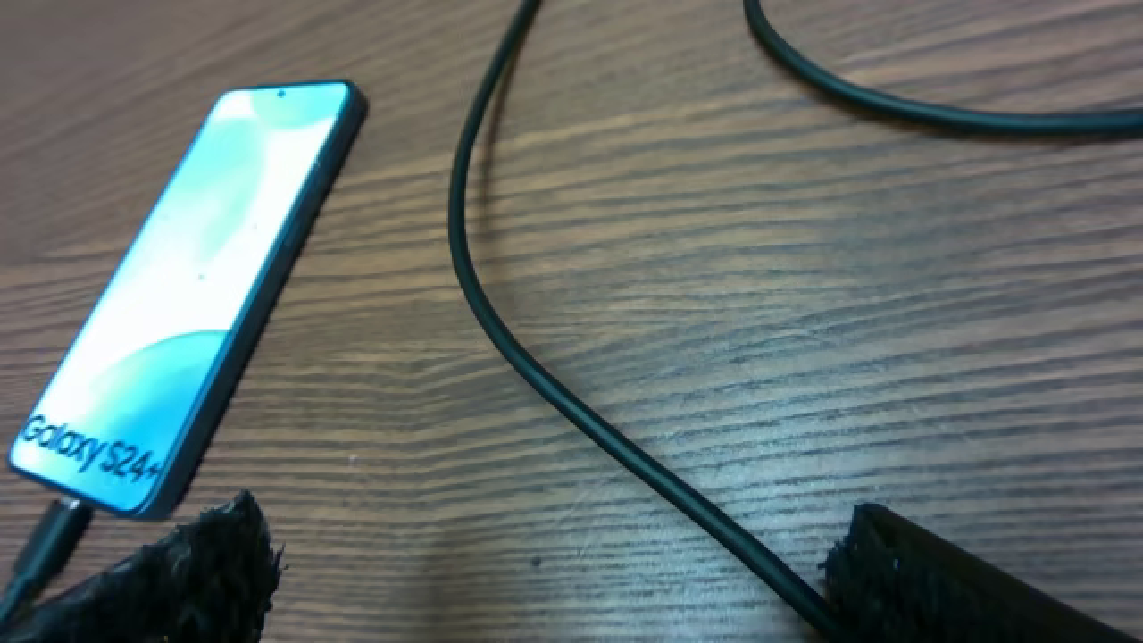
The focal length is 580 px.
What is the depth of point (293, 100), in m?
0.217
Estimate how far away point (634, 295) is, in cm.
14.6
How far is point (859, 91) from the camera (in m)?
0.145
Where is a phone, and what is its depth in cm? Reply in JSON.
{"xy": [113, 438], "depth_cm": 17.3}
